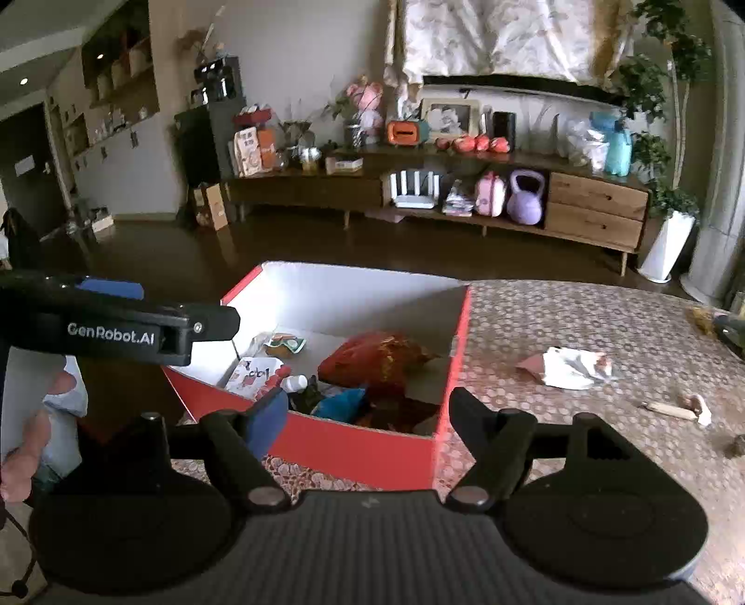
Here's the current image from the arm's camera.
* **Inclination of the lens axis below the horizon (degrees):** 35
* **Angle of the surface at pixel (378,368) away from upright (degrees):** 52
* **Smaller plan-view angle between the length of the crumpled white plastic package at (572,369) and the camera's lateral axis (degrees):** 10
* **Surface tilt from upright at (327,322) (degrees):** 6
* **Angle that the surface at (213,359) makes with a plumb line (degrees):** 0
